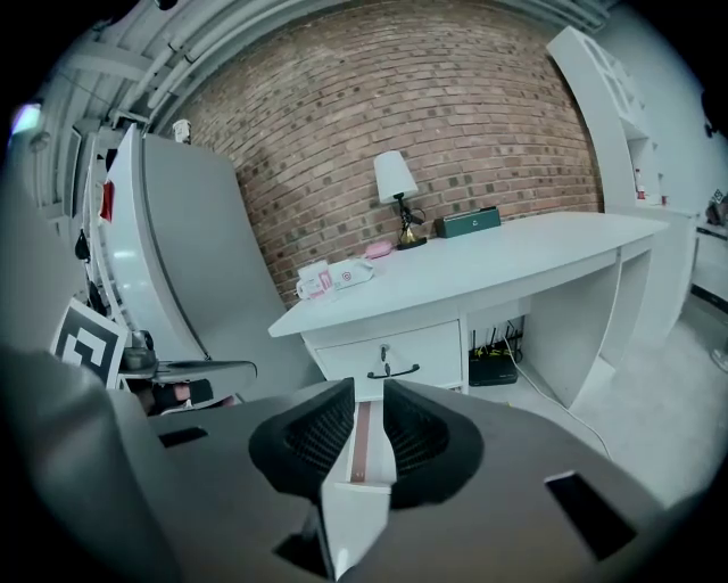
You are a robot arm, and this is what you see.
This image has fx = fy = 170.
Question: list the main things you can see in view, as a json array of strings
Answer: ["table lamp", "white desk", "drawer with a dark handle", "green box", "pink item", "white and pink packages", "brick wall", "tall grey cabinet or fridge", "black and white square marker", "white shelf unit", "white cable", "ceiling pipes", "black gripper fingers"]

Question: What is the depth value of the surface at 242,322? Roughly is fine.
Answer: Approximately 0.64 m.

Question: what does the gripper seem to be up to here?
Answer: probably approaching the desk drawer handle

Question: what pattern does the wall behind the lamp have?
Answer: it has rows of reddish-brown bricks with some darker ones mixed in.

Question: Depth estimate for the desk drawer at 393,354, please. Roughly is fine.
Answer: Approximately 0.36 m.

